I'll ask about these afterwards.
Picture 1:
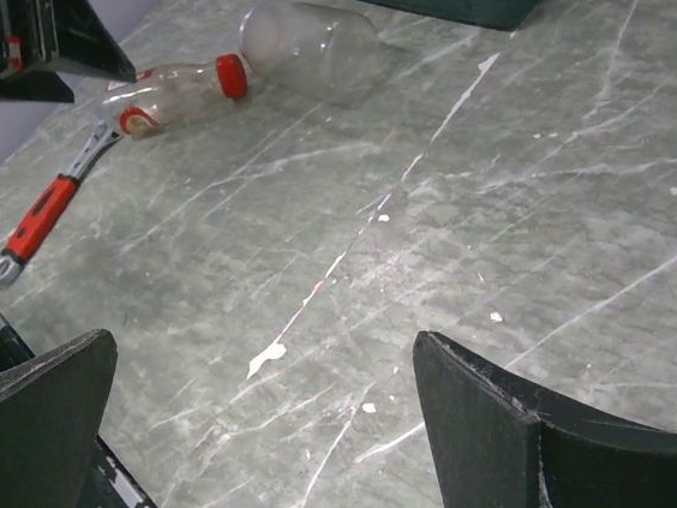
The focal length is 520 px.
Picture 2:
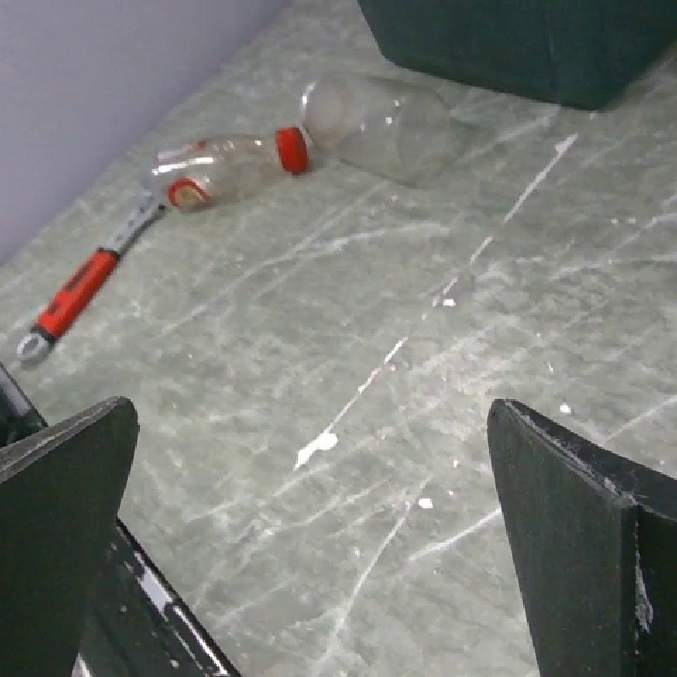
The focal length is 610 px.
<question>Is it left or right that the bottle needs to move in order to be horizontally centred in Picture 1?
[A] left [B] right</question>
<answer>[B]</answer>
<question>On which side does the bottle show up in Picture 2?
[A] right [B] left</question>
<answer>[B]</answer>
